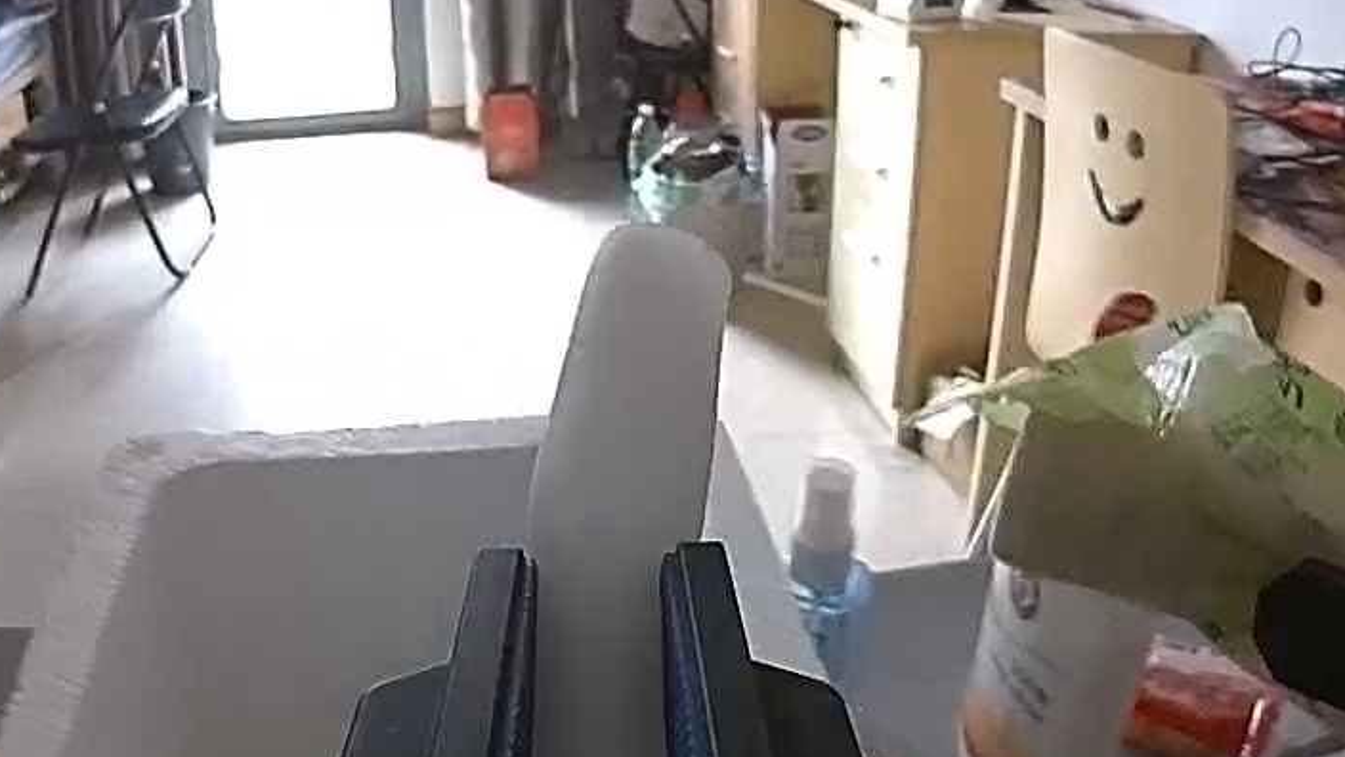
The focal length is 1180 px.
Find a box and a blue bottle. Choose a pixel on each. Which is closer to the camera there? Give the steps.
Box: pixel (801, 148), depth ≈ 253.6 cm
Blue bottle: pixel (833, 562), depth ≈ 36.7 cm
Depths: 36.7 < 253.6
Closer to the camera: blue bottle
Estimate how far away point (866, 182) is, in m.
2.027
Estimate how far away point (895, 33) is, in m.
1.806
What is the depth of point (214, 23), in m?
3.633
